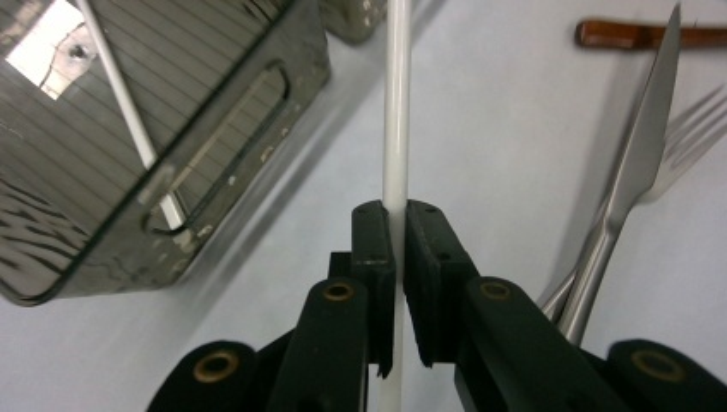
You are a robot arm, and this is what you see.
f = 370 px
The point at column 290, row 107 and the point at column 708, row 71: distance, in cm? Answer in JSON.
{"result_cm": 22.9}
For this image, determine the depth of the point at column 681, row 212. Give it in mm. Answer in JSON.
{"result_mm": 193}
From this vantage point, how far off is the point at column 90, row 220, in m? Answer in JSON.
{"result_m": 0.195}
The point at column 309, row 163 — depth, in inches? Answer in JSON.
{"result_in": 7.9}
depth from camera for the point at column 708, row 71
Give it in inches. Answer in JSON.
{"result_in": 8.0}
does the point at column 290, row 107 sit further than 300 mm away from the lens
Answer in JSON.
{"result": false}
